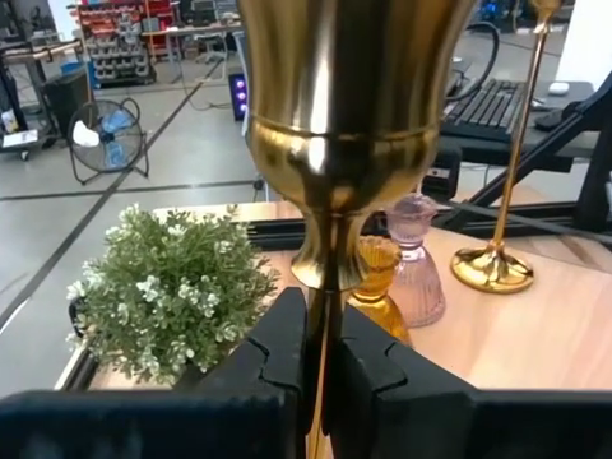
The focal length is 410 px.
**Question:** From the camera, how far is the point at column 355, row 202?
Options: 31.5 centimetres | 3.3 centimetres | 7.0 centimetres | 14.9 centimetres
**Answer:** 7.0 centimetres

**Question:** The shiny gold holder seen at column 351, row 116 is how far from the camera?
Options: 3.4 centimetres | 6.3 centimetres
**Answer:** 6.3 centimetres

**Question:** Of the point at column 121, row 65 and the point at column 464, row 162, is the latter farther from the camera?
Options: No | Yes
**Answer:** No

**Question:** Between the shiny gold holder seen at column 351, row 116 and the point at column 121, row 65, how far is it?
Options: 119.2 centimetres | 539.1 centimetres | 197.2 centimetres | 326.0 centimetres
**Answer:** 539.1 centimetres

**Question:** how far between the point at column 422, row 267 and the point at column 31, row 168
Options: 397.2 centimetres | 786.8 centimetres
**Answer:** 397.2 centimetres

